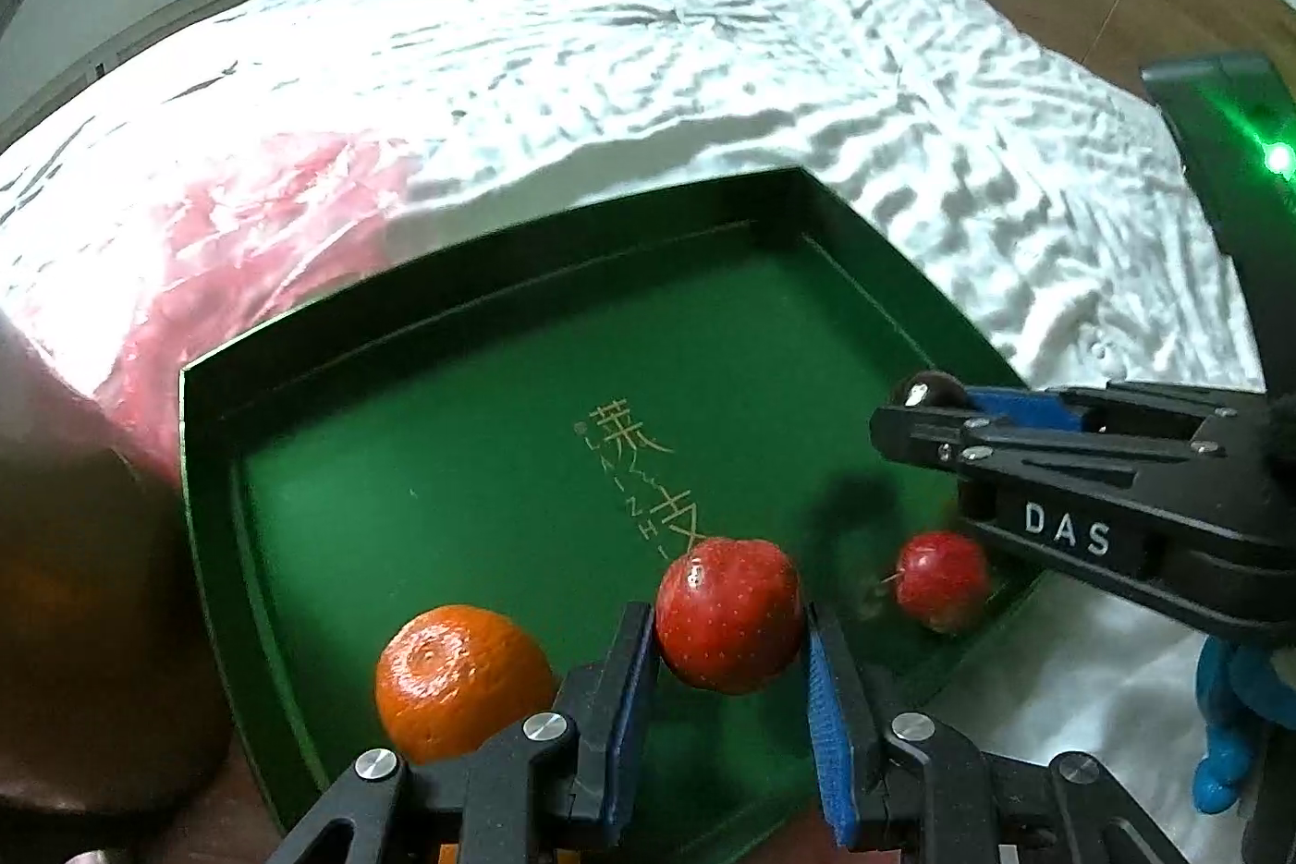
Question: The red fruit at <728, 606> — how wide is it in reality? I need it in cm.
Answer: 2.9 cm

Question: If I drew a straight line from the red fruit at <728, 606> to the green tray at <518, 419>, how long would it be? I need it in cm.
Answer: 12.2 cm

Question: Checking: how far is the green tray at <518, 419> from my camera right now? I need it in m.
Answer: 0.190 m

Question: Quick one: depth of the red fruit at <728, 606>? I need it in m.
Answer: 0.104 m

